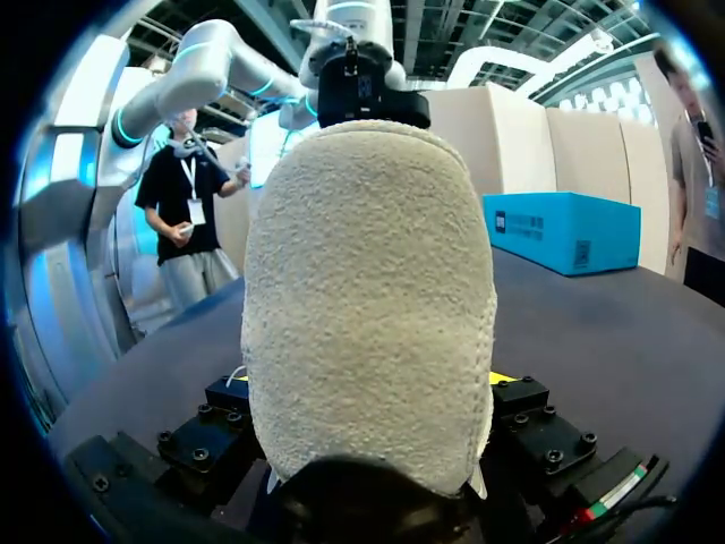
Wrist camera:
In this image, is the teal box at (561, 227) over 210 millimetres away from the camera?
yes
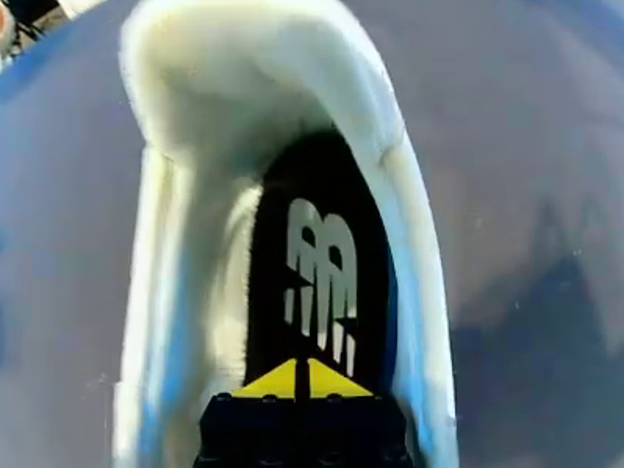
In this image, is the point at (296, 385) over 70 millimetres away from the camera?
yes
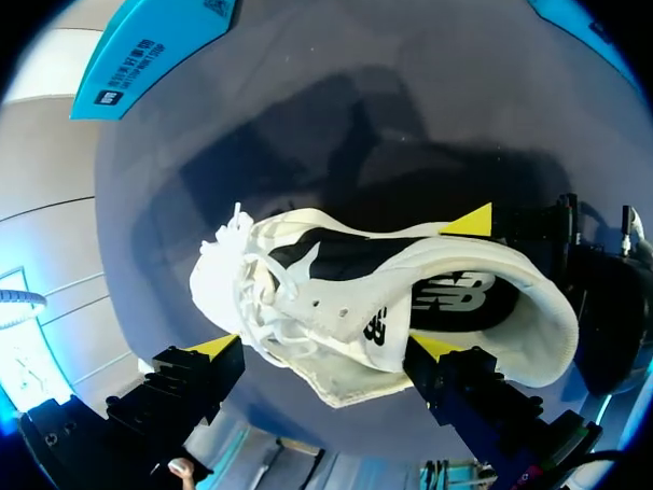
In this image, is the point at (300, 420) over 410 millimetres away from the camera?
no
